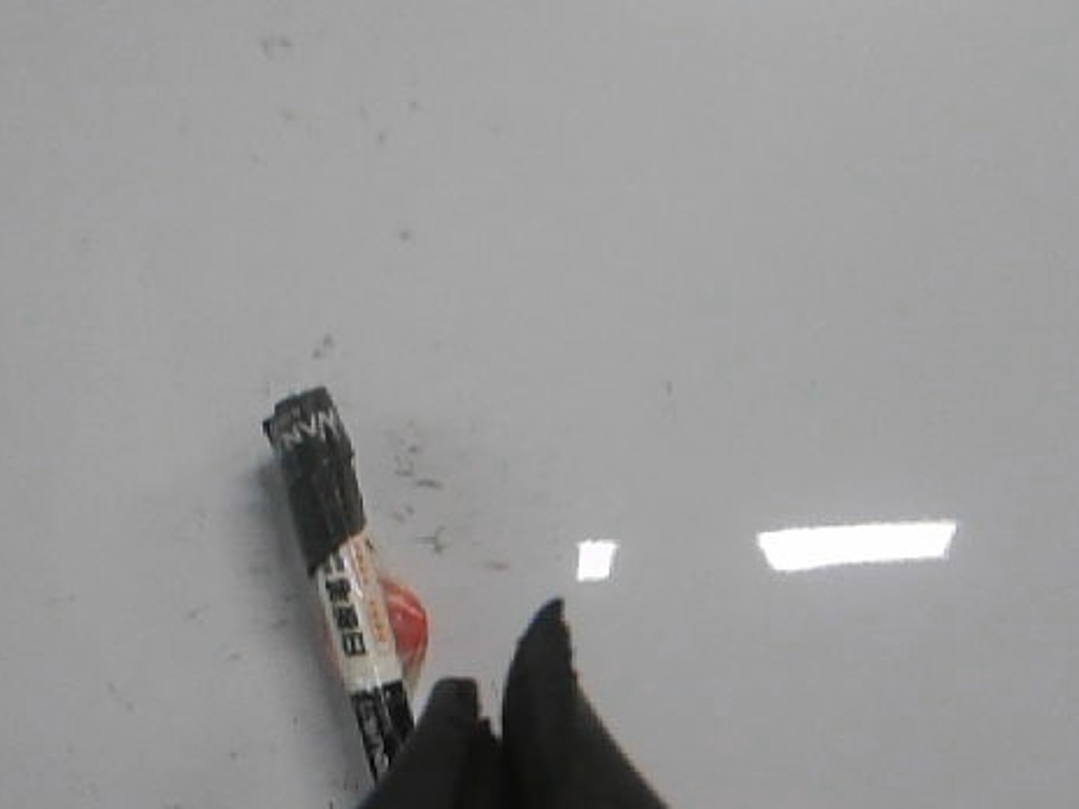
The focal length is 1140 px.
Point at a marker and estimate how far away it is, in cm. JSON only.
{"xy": [305, 431], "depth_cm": 30.5}
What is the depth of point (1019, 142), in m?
0.35
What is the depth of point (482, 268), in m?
0.34
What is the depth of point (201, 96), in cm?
35.0
